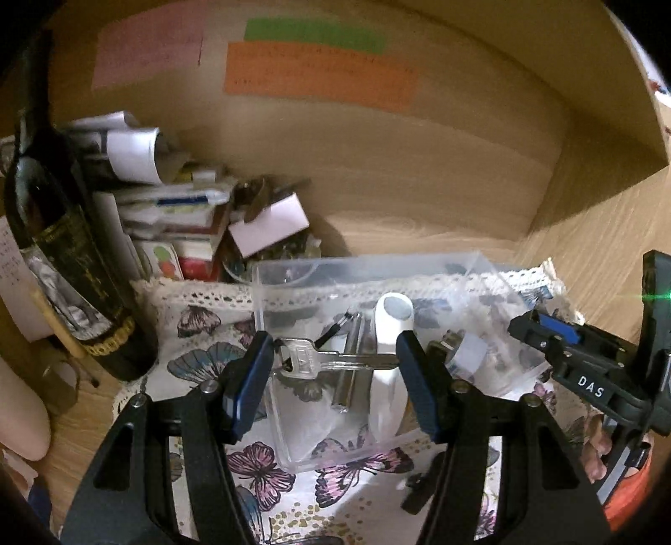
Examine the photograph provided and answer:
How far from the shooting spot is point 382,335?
22.2 cm

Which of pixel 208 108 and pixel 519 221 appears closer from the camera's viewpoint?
pixel 208 108

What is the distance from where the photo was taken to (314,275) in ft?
0.78

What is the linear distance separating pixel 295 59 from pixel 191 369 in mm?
305

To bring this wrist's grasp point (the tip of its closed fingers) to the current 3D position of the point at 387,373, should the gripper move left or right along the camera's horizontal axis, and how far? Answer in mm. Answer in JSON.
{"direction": "right", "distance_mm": 42}

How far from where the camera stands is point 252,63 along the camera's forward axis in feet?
0.60

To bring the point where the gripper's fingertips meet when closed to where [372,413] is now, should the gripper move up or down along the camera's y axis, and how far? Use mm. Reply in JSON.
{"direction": "down", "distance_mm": 76}

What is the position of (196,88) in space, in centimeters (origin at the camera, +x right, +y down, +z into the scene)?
(-14.2, -18.6, 18.5)

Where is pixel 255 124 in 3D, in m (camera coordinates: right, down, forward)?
(-0.084, -0.153, 0.229)

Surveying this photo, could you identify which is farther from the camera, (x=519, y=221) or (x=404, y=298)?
(x=519, y=221)

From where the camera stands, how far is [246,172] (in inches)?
10.31

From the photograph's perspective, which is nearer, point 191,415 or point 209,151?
point 191,415

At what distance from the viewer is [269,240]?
0.776 feet

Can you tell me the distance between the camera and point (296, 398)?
0.628 feet

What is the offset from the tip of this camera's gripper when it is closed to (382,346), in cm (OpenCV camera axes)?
(4.0, 3.1, 8.4)

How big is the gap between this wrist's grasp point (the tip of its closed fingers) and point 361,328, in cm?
12.3

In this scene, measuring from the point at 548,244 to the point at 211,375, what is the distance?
532mm

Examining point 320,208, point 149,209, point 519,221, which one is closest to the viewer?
point 149,209

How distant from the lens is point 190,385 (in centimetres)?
17.3

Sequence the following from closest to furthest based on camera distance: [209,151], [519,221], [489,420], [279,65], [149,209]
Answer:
[489,420] < [149,209] < [279,65] < [209,151] < [519,221]

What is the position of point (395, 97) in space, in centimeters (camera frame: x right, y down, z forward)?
(6.6, -19.1, 23.2)

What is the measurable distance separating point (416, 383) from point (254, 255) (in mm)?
204

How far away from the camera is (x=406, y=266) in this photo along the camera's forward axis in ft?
0.86

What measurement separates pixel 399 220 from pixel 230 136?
0.24m

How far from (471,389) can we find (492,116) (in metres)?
0.35

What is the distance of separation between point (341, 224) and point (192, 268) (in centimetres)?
19.4

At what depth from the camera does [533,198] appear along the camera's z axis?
0.35m
